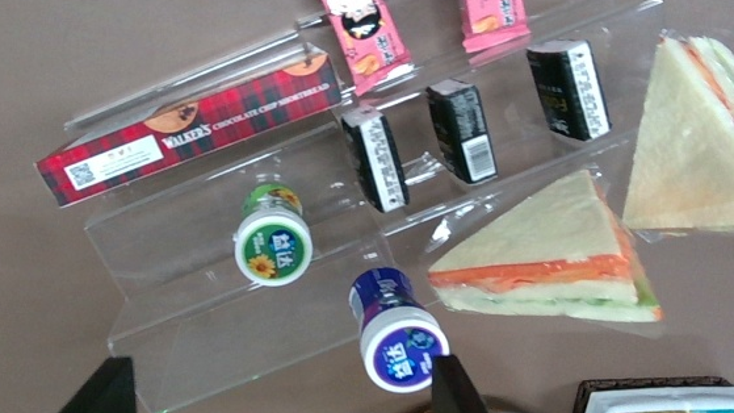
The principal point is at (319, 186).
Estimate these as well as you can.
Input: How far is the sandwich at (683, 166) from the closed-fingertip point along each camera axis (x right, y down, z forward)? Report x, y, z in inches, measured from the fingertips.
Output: 10.1, -2.6, 7.3
